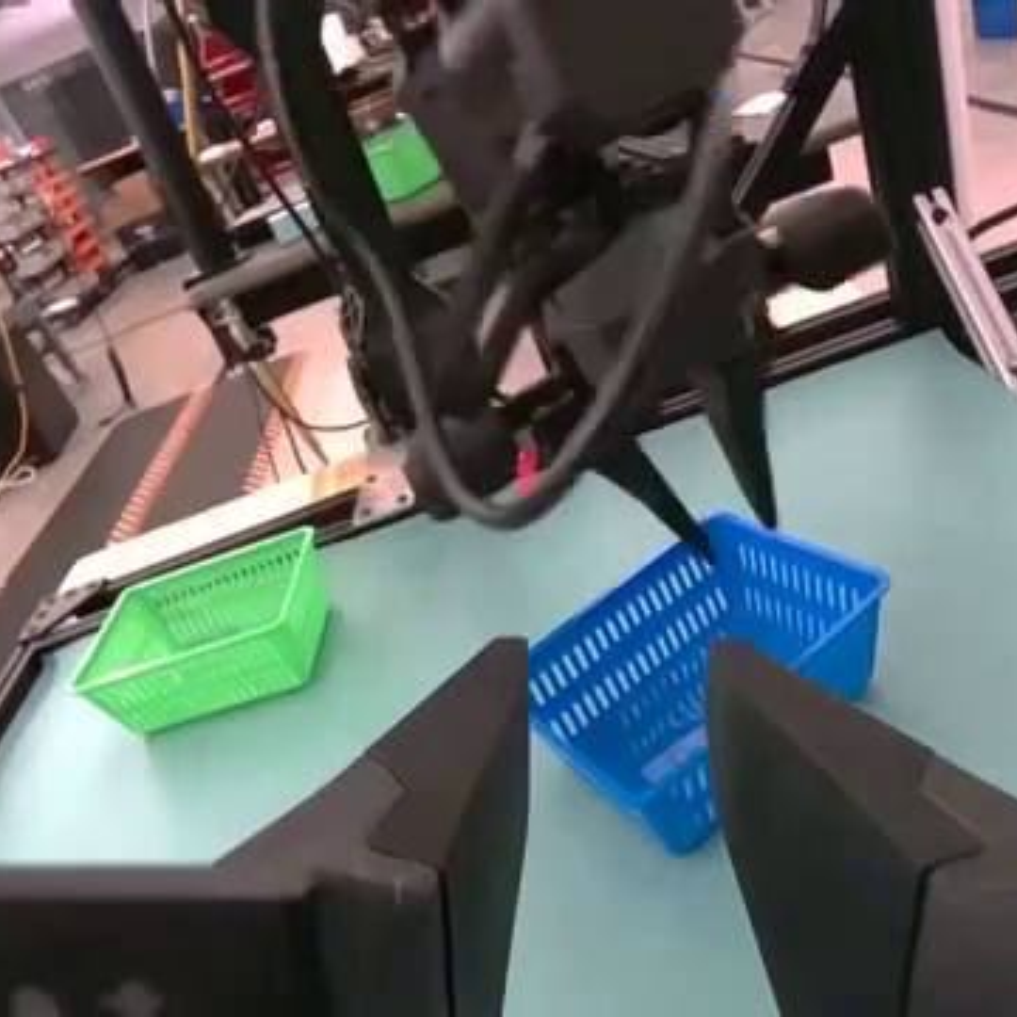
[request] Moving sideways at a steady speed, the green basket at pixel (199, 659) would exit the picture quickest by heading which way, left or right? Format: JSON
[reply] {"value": "left"}
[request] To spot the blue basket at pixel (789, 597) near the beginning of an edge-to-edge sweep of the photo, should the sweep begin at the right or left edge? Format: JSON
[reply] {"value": "right"}
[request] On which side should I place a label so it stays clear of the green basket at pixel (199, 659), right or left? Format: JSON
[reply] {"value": "right"}
